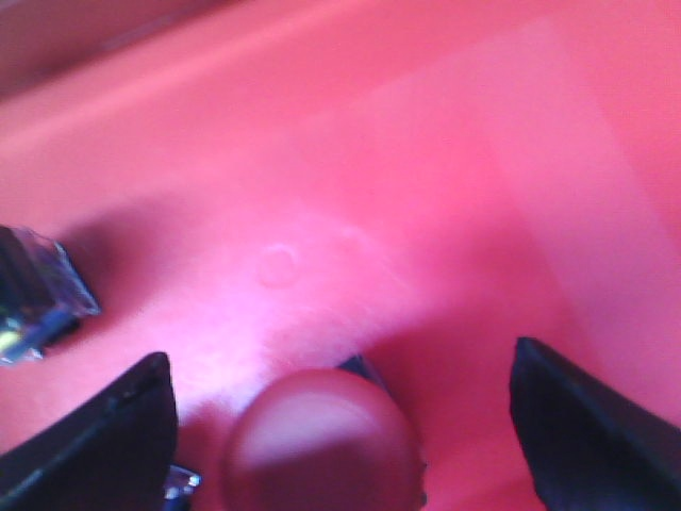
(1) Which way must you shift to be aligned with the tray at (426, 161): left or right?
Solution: right
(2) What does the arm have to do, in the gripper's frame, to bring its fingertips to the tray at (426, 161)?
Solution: Right: 2.7 centimetres; up: 3.4 centimetres; forward: 8.1 centimetres
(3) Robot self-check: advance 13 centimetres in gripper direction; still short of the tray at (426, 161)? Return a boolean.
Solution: False
